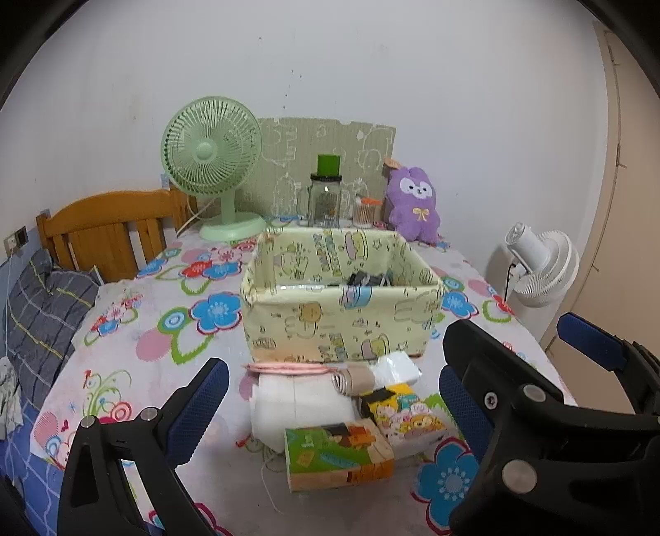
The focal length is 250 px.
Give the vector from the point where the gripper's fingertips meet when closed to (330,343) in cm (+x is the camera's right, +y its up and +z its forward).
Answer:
(-0.2, -1.9, 11.6)

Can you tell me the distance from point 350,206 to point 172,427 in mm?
701

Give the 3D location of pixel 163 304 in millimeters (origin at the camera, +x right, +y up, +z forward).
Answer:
(-260, -24, 328)

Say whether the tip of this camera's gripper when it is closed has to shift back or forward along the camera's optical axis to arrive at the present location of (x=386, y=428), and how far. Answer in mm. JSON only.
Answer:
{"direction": "forward", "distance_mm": 40}

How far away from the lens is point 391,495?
149 mm

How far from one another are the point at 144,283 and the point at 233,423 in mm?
334

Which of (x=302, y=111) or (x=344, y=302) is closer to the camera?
(x=344, y=302)

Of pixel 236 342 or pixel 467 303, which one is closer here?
pixel 236 342

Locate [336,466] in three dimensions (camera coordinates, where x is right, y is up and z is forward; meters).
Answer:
(0.002, -0.114, 0.134)

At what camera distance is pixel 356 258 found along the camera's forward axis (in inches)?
14.19

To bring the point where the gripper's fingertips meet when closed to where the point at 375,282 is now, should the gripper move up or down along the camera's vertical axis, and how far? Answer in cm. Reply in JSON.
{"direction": "up", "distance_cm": 4.3}

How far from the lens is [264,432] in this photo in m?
0.181

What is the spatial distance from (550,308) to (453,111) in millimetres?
1065

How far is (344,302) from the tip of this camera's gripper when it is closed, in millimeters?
92

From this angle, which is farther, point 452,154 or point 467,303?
point 452,154

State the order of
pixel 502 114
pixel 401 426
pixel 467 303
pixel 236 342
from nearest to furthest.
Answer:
pixel 401 426, pixel 236 342, pixel 467 303, pixel 502 114

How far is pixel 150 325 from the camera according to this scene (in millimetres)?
287

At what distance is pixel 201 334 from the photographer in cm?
28.9

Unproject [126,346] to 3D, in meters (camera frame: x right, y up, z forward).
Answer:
(-0.272, -0.076, 0.248)

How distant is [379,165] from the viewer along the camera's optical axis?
2.075ft

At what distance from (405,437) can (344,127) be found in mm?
676

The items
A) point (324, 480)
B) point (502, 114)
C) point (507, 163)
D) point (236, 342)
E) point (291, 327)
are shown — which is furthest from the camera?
point (507, 163)

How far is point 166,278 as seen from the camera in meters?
0.386

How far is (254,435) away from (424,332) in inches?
7.80

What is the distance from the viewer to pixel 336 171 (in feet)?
1.722

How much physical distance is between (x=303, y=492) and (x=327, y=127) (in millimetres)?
719

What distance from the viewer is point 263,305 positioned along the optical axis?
0.207 meters
